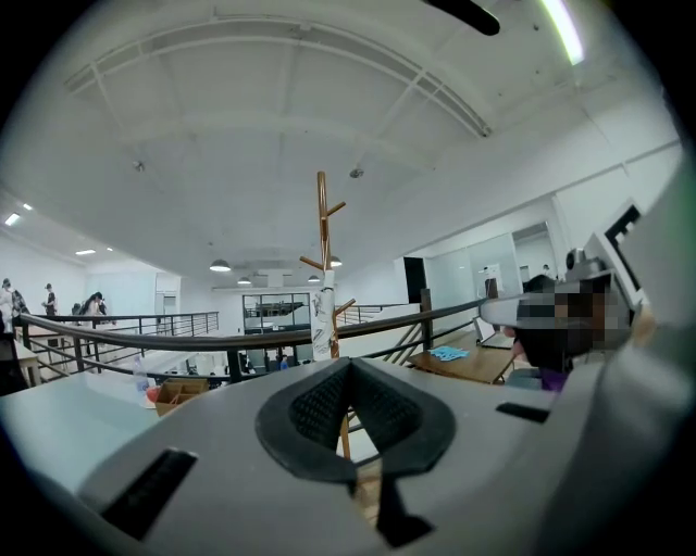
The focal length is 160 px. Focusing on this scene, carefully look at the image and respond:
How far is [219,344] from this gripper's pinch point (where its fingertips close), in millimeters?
1038

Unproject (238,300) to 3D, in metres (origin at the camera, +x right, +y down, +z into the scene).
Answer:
(-4.795, 0.993, 6.393)

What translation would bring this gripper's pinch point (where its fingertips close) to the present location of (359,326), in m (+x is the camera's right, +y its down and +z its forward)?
(0.071, 0.291, 1.019)

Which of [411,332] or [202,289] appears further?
[202,289]

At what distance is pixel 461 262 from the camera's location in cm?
435.2

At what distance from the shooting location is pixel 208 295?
221.06 inches

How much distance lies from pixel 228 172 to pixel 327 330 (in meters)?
3.503

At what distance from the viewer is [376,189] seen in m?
3.433

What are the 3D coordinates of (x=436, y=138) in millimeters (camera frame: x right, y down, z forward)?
(1569, -2482, 2183)

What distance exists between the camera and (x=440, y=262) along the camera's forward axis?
4938 millimetres

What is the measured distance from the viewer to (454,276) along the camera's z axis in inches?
179.92

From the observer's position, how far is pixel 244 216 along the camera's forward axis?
3.542 meters

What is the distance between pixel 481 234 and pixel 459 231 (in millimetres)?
1663

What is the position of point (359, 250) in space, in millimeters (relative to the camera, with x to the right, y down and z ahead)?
(371, -912, 5384)

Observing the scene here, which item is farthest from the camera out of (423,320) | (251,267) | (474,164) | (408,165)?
(251,267)

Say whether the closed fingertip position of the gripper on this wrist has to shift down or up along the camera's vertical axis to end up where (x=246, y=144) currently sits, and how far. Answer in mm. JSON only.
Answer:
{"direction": "up", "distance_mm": 2199}

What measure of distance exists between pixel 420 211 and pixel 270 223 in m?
3.726

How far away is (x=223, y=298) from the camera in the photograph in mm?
6097

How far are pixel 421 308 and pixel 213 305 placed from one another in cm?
776.4

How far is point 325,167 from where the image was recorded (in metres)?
2.734

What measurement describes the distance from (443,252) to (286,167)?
16.144ft

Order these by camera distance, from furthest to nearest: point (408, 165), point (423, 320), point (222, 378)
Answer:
point (408, 165)
point (423, 320)
point (222, 378)

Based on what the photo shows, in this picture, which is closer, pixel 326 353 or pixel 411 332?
pixel 326 353

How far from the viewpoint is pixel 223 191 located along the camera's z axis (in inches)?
105.06

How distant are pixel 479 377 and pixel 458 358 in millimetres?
295

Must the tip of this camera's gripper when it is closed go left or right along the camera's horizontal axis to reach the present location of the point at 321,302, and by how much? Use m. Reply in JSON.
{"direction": "left", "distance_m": 0.095}
